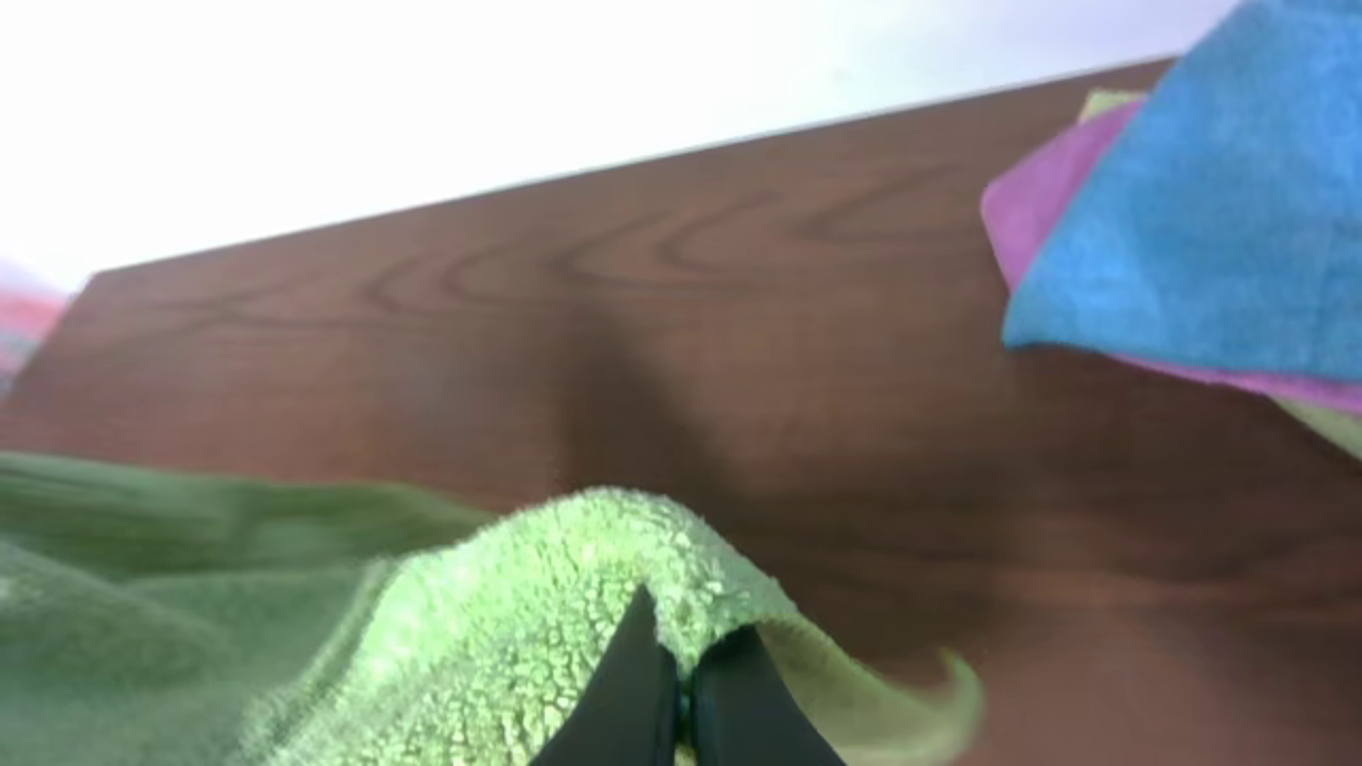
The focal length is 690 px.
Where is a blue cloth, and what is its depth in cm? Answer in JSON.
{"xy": [1199, 267], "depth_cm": 30.1}
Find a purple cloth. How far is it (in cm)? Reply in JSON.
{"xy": [1028, 194], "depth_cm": 36.9}
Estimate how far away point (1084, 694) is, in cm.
27.7
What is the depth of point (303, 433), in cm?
54.2
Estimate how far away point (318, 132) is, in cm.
62.4
